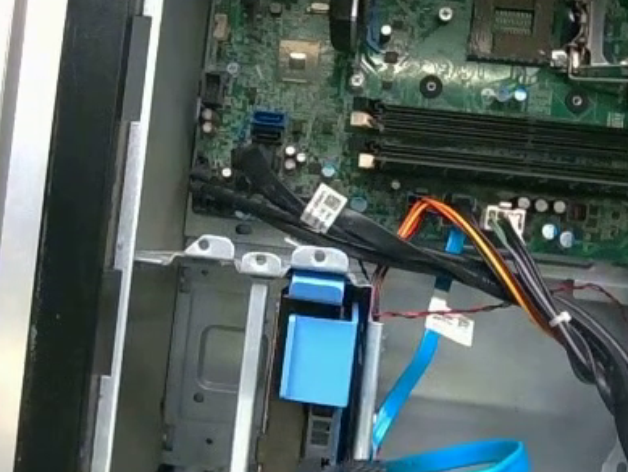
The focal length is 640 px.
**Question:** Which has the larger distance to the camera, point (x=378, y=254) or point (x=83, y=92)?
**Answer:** point (x=378, y=254)

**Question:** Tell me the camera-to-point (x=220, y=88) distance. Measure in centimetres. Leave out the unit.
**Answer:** 33.1

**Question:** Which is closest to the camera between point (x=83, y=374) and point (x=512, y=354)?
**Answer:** point (x=83, y=374)

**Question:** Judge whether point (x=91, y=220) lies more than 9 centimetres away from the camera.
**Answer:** yes

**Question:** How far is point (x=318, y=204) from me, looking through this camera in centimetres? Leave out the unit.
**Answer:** 26.7

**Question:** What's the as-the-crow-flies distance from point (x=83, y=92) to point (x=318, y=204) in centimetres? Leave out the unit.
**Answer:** 11.2

